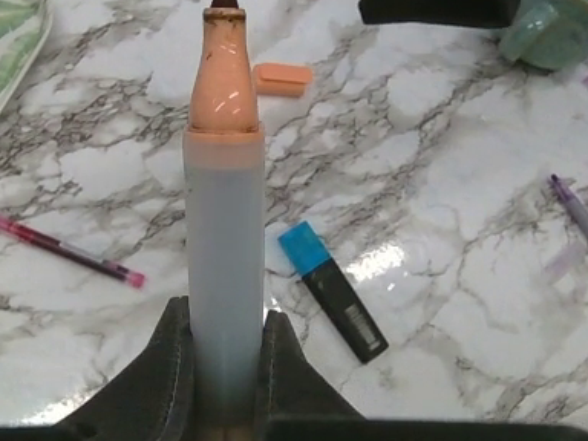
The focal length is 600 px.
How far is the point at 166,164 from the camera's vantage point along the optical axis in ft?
1.413

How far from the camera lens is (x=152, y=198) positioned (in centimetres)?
41.8

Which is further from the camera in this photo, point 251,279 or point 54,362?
point 54,362

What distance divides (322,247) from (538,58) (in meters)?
0.276

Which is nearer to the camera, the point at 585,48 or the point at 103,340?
the point at 103,340

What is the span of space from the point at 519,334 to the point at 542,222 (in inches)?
3.97

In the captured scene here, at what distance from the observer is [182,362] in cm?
10.3

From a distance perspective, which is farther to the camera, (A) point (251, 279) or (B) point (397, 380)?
(B) point (397, 380)

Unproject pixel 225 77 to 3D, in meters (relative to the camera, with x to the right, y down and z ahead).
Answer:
(-0.011, -0.024, 0.100)

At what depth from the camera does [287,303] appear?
0.414m

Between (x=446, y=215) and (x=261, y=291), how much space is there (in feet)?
1.258

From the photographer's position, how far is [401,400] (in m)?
0.409

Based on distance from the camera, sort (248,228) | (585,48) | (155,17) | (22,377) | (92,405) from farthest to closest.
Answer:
1. (585,48)
2. (155,17)
3. (22,377)
4. (248,228)
5. (92,405)

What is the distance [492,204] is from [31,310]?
35.5 centimetres

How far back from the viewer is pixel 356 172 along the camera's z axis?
18.49 inches

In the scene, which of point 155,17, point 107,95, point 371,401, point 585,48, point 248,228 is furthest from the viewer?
point 585,48

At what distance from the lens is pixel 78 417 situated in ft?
0.260

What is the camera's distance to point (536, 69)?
562mm

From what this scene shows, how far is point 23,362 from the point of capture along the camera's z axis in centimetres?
35.5

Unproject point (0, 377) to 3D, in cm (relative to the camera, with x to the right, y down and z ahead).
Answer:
(-17.7, 9.5, 34.9)

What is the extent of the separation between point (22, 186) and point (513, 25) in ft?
1.332

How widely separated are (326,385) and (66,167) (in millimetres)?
362

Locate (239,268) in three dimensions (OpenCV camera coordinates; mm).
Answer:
(-10, 9, 107)
